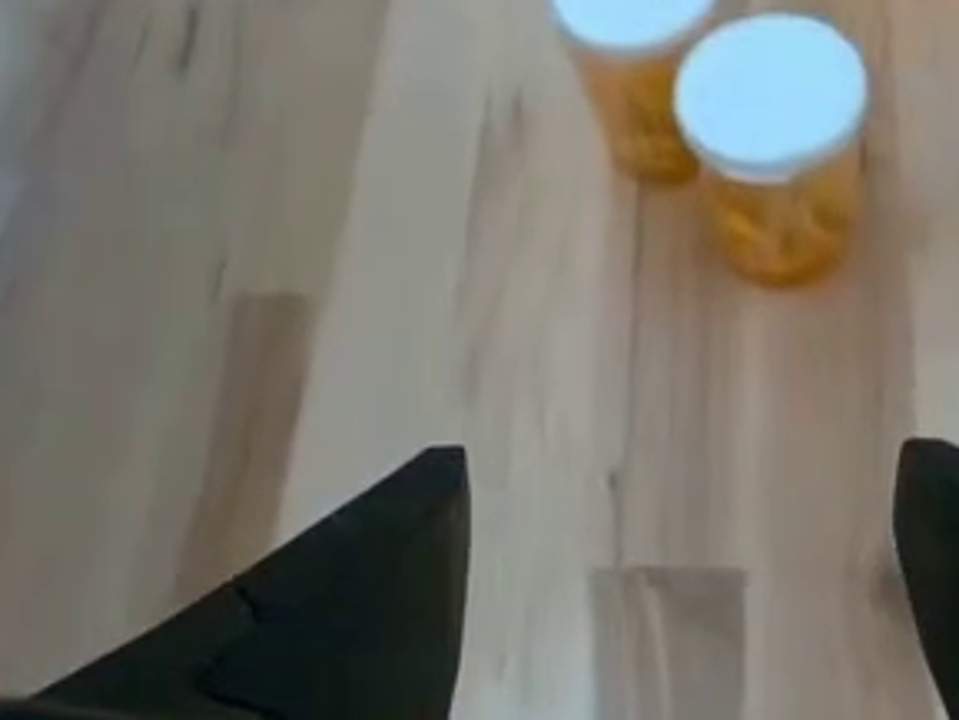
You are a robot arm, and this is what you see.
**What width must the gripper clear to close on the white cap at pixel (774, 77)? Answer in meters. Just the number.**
0.046

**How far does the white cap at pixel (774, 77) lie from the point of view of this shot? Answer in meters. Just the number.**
0.257

